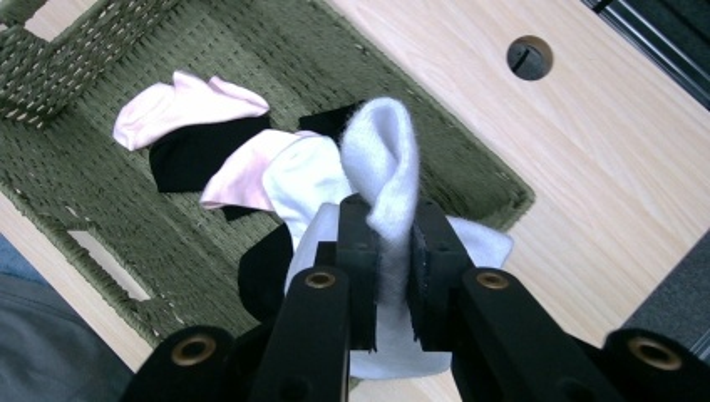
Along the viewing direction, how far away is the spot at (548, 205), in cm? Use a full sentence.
Relative to the camera, the spot at (548, 205) sits at a depth of 37.0 cm.

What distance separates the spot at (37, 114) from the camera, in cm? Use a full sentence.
The spot at (37, 114) is at a depth of 35.3 cm.

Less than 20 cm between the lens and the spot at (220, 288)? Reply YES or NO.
NO.

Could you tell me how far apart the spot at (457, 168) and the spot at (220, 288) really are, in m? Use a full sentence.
Taking depth into account, the spot at (457, 168) and the spot at (220, 288) are 0.256 m apart.

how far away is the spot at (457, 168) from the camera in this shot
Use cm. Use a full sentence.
The camera sees the spot at (457, 168) at a depth of 30.9 cm.

